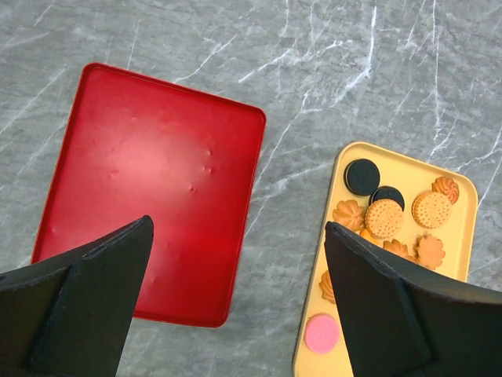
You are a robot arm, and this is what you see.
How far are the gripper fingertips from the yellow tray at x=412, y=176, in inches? 13.5 in
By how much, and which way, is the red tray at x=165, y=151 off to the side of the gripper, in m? Left 0.089 m
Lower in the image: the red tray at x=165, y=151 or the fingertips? The fingertips
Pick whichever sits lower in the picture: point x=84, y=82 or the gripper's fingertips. The gripper's fingertips
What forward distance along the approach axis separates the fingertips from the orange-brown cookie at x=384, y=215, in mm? 131 mm
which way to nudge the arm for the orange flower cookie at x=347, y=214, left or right Right
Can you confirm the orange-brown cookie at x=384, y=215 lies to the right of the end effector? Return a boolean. True
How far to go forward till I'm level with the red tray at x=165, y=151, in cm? 16.3 cm
